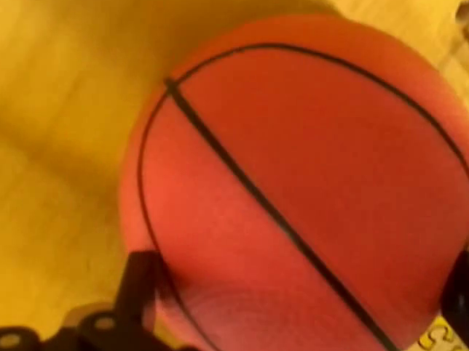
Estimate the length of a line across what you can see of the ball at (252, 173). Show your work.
Actual size: about 9.6 cm
Endpoints: (139, 119), (450, 270)
Size in the image = sqrt((450 - 139)^2 + (270 - 119)^2) = 346 px
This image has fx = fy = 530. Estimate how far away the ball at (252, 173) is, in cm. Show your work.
Distance from the camera = focal length * actual size / size in the image = 530 * 9.6 / 346 = 14.7 cm
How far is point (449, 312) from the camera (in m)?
0.156
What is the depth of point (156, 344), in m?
0.106
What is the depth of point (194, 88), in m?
0.147
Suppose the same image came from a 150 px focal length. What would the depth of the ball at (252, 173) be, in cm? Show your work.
Distance from the camera = focal length * actual size / size in the image = 150 * 9.6 / 346 = 4.2 cm
